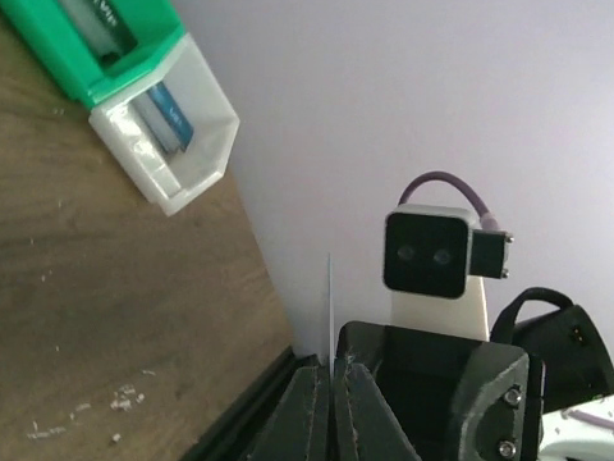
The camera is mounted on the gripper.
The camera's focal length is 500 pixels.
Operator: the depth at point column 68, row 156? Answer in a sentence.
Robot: The camera sees point column 68, row 156 at a depth of 16.7 in.
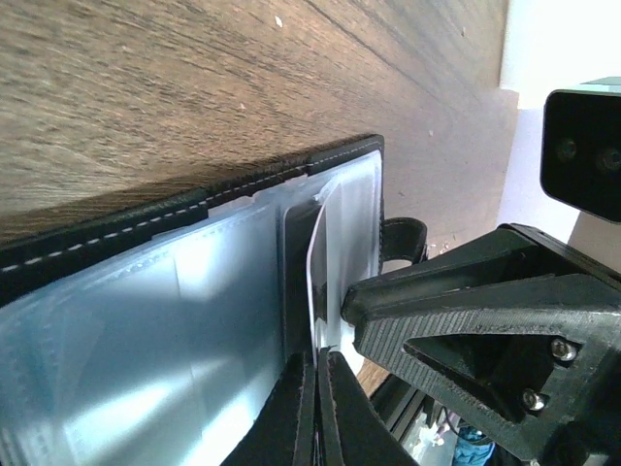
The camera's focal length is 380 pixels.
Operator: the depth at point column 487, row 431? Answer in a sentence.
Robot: The camera sees point column 487, row 431 at a depth of 5.1 in.
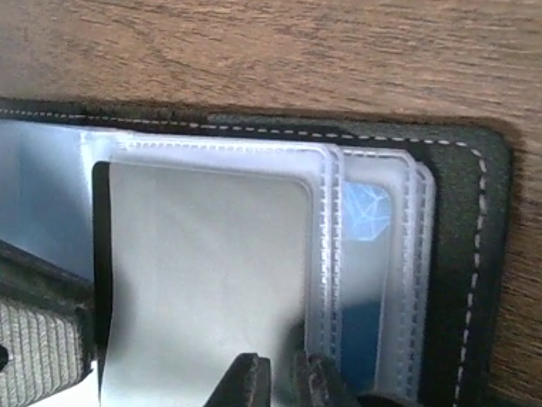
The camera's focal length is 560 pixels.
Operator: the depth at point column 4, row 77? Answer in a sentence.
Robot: The camera sees point column 4, row 77 at a depth of 6.3 in.
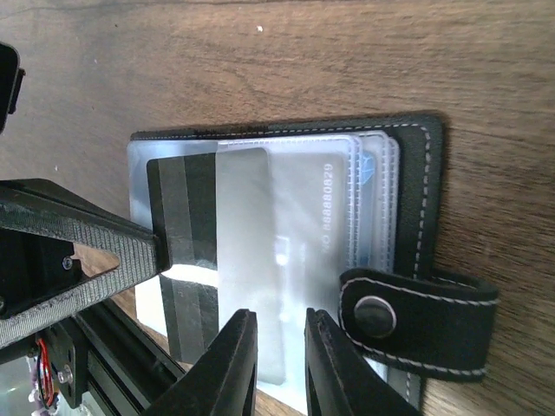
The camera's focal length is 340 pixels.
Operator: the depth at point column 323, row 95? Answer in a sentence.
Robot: The camera sees point column 323, row 95 at a depth of 4.3 in.
